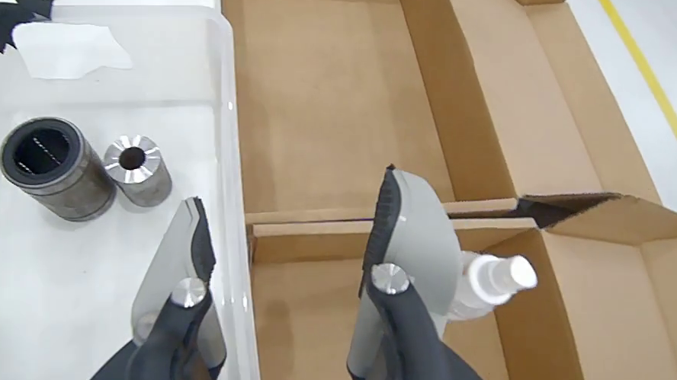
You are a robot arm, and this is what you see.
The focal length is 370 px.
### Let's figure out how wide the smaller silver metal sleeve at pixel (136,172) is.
roughly 3.6 cm

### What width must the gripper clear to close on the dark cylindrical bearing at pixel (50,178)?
roughly 5.2 cm

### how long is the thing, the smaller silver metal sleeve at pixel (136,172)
roughly 5.8 cm

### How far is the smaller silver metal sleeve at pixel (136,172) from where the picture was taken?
roughly 25.4 cm

